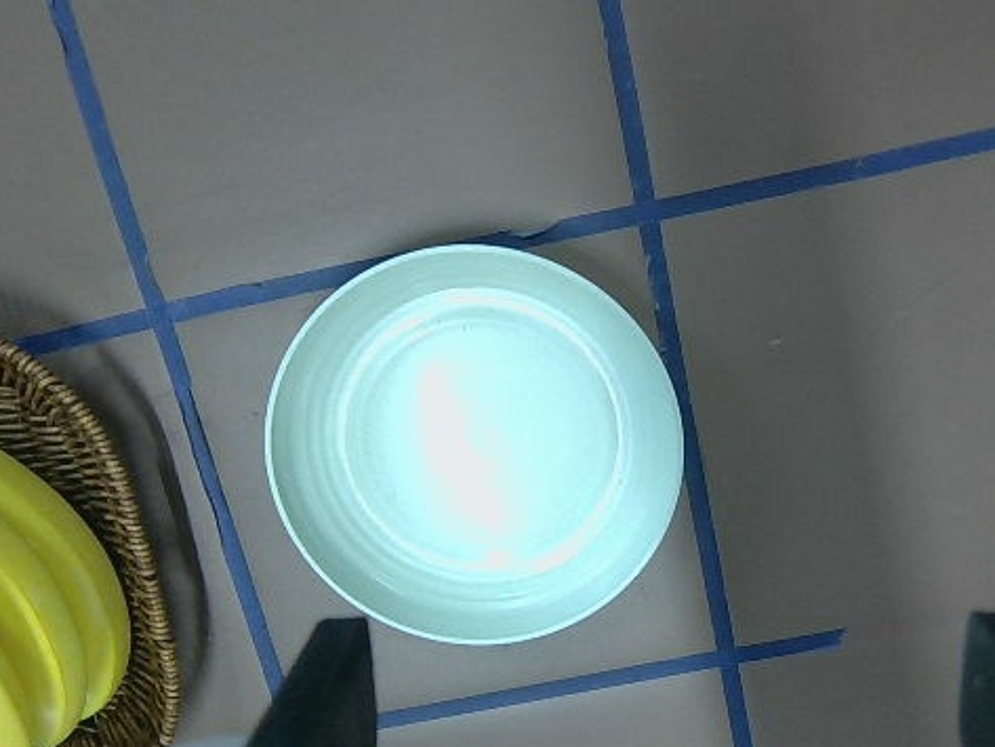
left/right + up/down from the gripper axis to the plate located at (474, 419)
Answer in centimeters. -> 7.8 cm to the left and 3.7 cm down
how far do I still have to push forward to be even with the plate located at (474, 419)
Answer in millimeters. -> 317 mm
